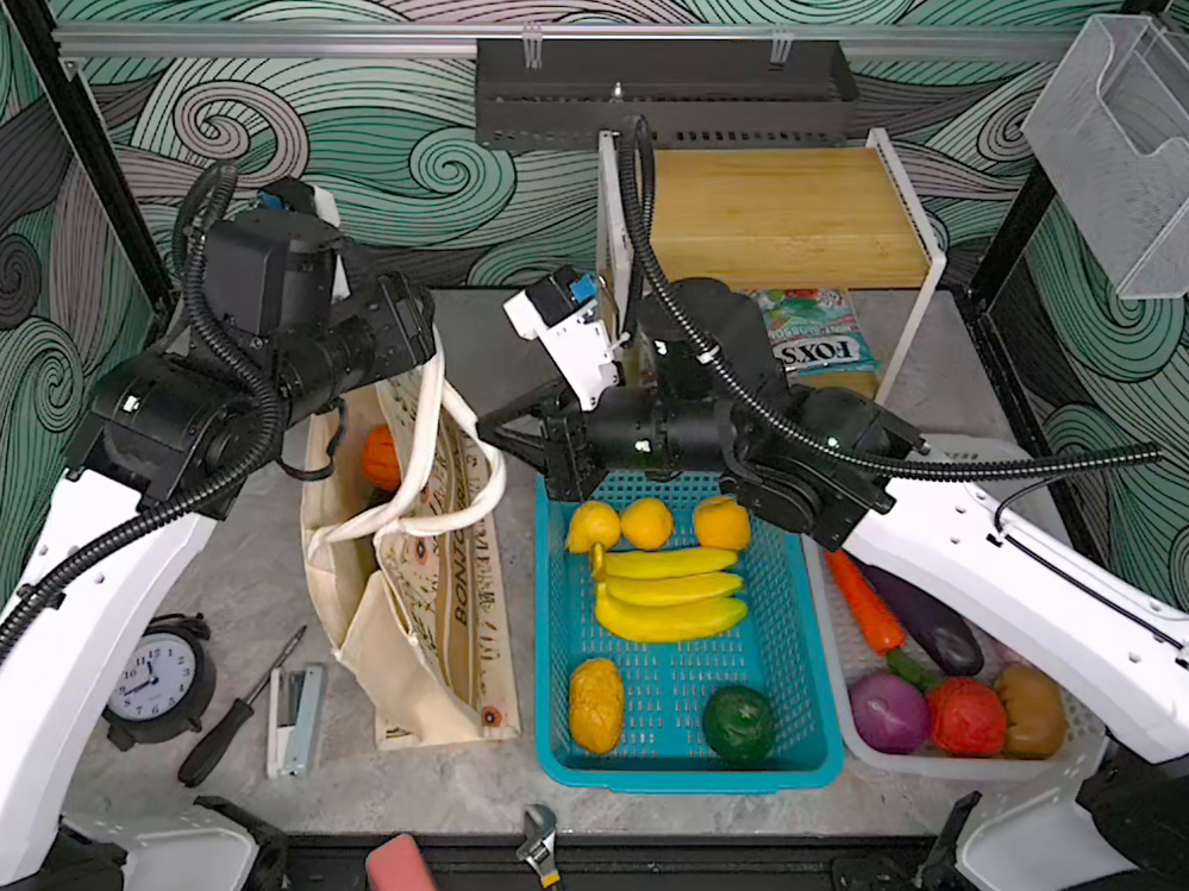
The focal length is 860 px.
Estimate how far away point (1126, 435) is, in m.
0.99
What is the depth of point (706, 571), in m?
0.92
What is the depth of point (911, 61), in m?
1.01
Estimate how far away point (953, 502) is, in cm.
46.3
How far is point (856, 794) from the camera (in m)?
0.81
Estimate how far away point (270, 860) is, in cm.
66.0
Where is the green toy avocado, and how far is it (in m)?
(738, 721), 0.805 m
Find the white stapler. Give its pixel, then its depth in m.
(295, 698), 0.844 m
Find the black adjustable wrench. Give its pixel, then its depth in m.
(539, 845), 0.775 m
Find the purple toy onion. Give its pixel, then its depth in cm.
(890, 714), 79.7 cm
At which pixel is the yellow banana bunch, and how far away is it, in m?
(670, 594), 0.899 m
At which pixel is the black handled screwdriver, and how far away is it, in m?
(211, 750), 0.820 m
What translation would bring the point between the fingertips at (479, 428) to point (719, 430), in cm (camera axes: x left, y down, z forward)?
-15.4, -0.8, -11.7
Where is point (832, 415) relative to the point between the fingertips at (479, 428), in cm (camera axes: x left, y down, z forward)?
-21.1, -1.9, -15.2
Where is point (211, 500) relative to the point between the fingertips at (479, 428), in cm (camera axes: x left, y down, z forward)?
11.0, 1.5, -24.0
